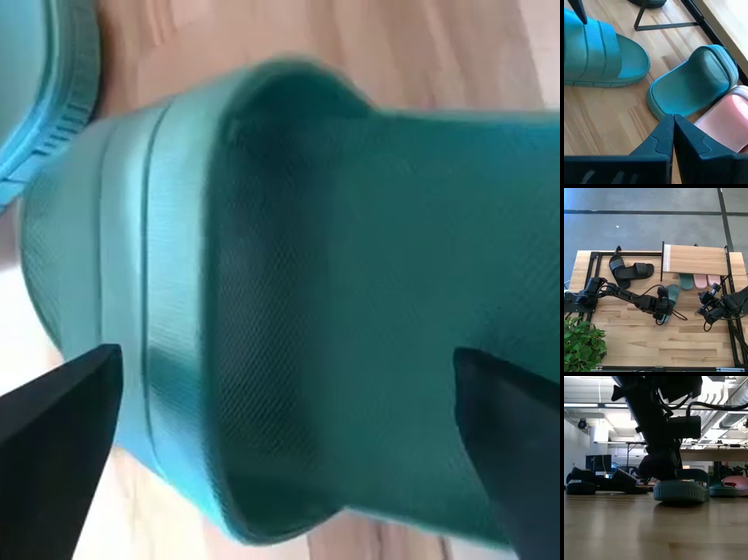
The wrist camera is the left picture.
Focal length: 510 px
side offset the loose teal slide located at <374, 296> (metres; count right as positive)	0.02
